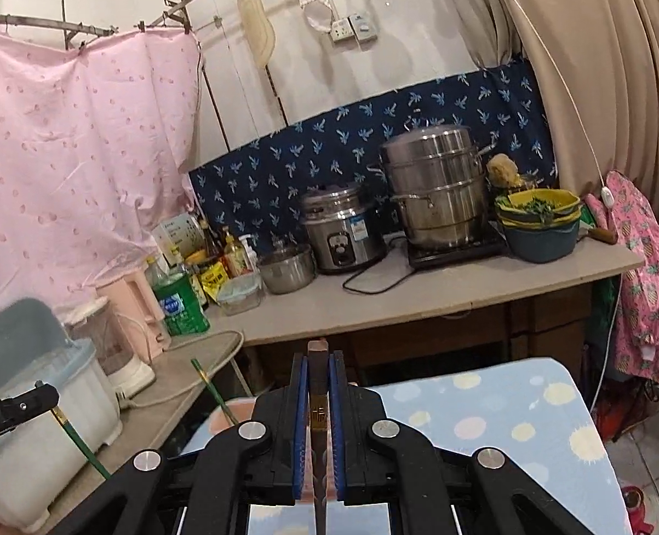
Which one is closer to the lens, the point at column 536, row 385 or the point at column 138, row 112, in this image? Answer: point at column 536, row 385
From the camera, how far is the point at column 587, row 107 in millimetres? A rough figure will do. Leave out the unit. Answer: 794
Give the 3D distance separating the point at column 536, row 385 and the point at column 364, row 111. (Unit: millimetres) A rough figure will do. Leave out the unit. Answer: 1028
What distance separates the point at column 399, row 34 from the camera in millimetres? A rough figure will do. Leave out the unit. Answer: 1087
Depth of the point at column 546, row 276 from the viewer in millimetres? A rough figure will do. Leave out the unit. Answer: 677
Find the distance between the point at column 113, row 58 and the camera. (Unit: millimetres) A rough figure will do. Leave out the unit. Answer: 897
So how far is the point at column 138, row 112 from the point at column 399, row 34 in millimetres? A rough figure will do. Leave out the unit. Answer: 1041
Depth reading at the point at column 364, row 111 in millimetres? A rough figure will do. Leave out the unit. Answer: 1124
